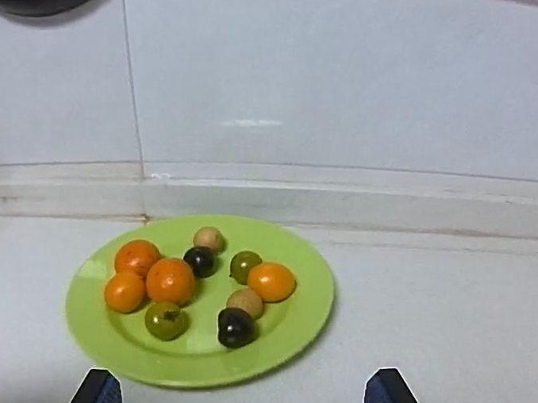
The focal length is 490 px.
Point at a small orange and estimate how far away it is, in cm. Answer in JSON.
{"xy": [171, 282], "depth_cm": 37.3}
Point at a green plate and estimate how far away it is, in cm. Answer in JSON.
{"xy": [118, 343], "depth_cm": 34.7}
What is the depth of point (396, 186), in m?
0.469
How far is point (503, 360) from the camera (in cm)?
32.8
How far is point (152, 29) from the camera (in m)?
0.422
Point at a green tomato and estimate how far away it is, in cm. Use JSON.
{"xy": [167, 321], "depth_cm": 34.8}
